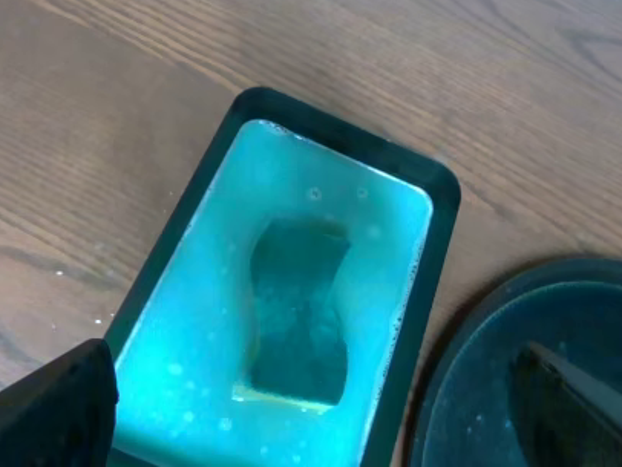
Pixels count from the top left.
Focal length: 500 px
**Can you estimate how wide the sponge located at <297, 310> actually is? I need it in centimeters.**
5.4 centimeters

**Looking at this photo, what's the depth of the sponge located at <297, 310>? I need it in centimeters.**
33.0 centimeters

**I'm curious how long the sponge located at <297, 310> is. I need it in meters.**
0.116 meters

